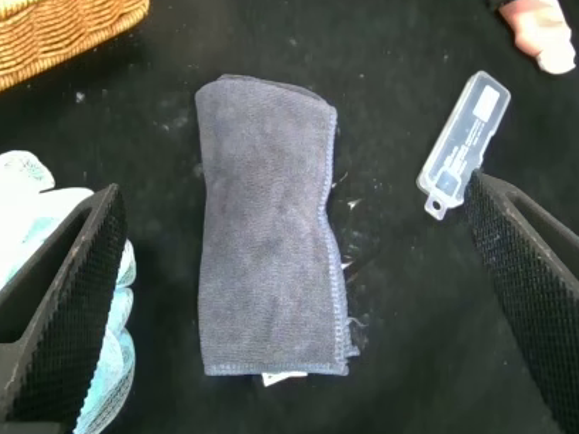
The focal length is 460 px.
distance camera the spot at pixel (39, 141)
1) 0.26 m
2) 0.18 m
1)
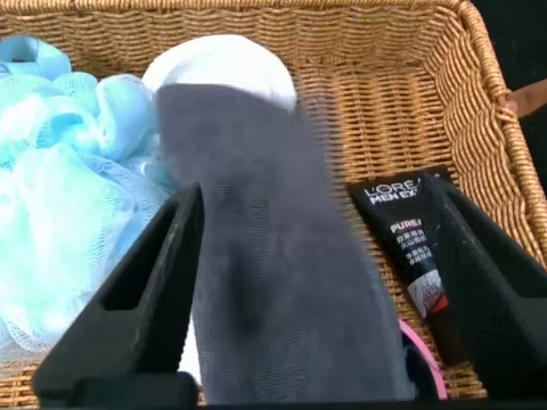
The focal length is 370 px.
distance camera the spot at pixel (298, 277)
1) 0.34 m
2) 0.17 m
2)
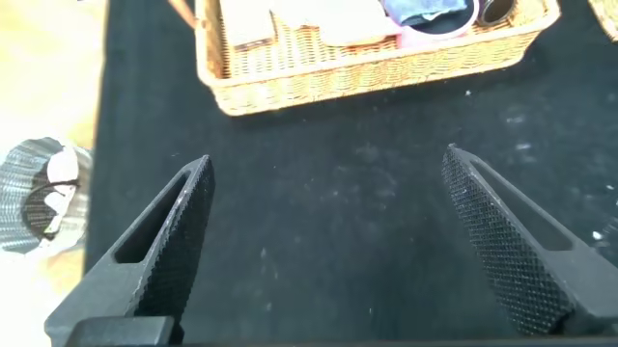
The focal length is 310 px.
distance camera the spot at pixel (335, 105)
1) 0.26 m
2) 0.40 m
2)
